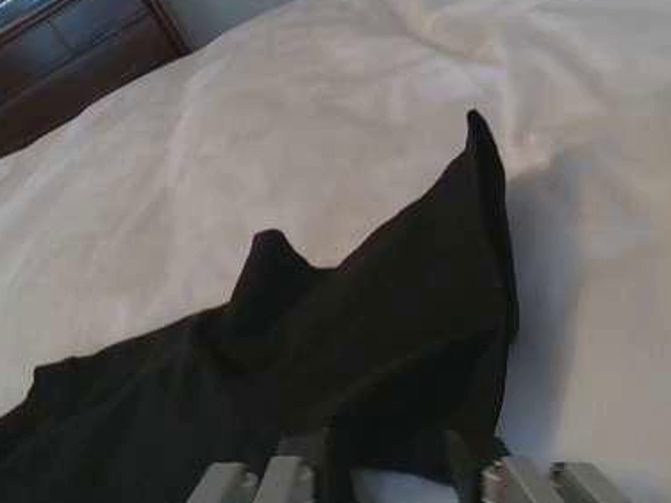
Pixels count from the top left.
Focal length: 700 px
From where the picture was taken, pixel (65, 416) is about 0.398 m away.
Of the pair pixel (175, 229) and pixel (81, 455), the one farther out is pixel (175, 229).
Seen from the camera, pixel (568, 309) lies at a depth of 0.252 m.
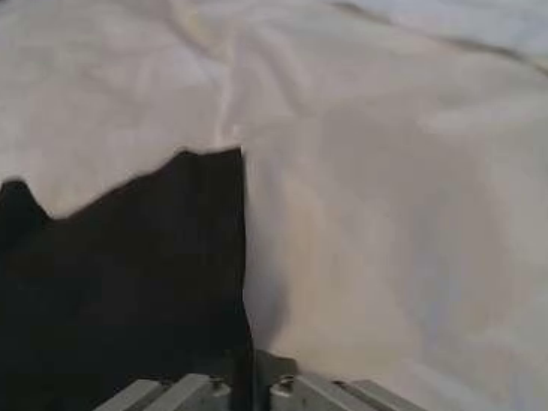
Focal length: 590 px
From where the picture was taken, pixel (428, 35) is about 0.453 m away.
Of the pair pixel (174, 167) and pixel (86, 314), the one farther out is pixel (174, 167).
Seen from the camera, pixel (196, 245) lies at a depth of 0.283 m.
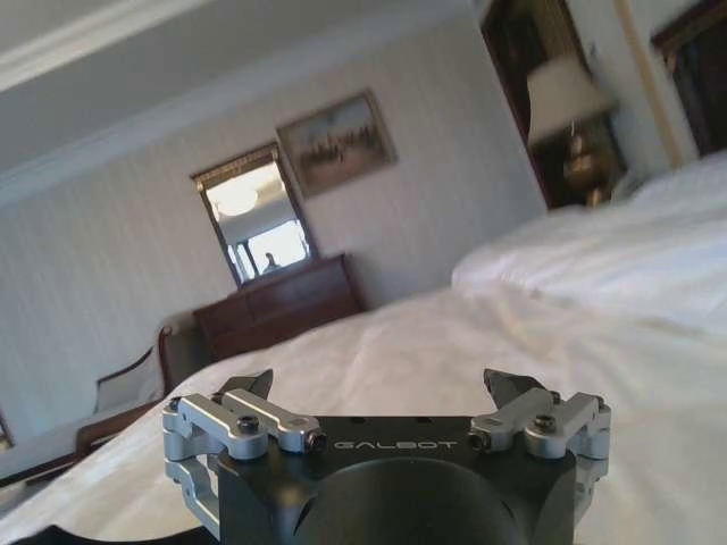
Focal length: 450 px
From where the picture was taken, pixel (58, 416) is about 3.661 m away.
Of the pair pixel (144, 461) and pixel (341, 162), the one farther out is pixel (341, 162).
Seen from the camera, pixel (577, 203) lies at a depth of 3.154 m.
